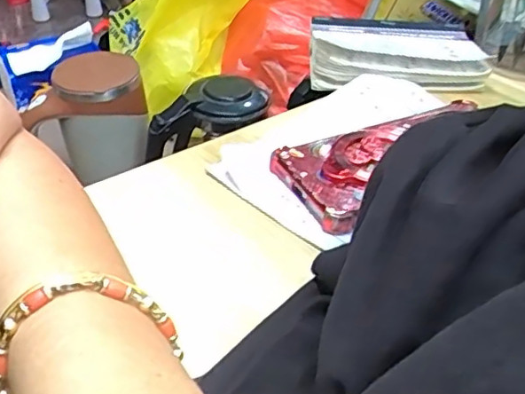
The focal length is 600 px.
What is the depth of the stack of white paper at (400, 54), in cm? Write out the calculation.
Endpoints: (309, 55), (488, 55)
Actual size ≈ 15.0 cm
Apparent size = 488 − 309 = 179 px
Depth = focal length × actual size ÷ apparent size = 600 × 15.0 ÷ 179 = 50.3 cm
